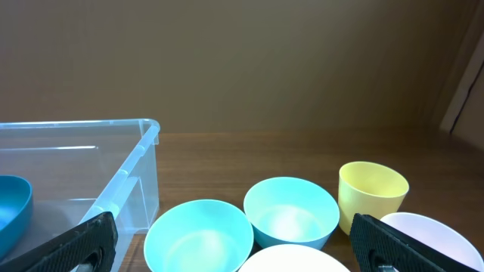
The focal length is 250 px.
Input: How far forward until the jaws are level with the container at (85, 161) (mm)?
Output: Roughly 238mm.
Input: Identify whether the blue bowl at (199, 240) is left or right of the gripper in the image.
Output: Left.
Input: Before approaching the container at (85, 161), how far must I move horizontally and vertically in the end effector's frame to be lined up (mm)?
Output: 231mm left, 114mm down.
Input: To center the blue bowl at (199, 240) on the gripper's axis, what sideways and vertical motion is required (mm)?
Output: 54mm left, 185mm down.
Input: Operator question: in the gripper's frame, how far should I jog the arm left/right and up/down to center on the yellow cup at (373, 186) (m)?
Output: 0.184m right, 0.133m down.
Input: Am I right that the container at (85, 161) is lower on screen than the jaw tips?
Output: No.
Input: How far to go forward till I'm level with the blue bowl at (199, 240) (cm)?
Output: Roughly 16.0cm.
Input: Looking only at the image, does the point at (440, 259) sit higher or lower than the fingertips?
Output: Lower.
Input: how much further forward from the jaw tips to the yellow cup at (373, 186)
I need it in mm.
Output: Roughly 207mm.
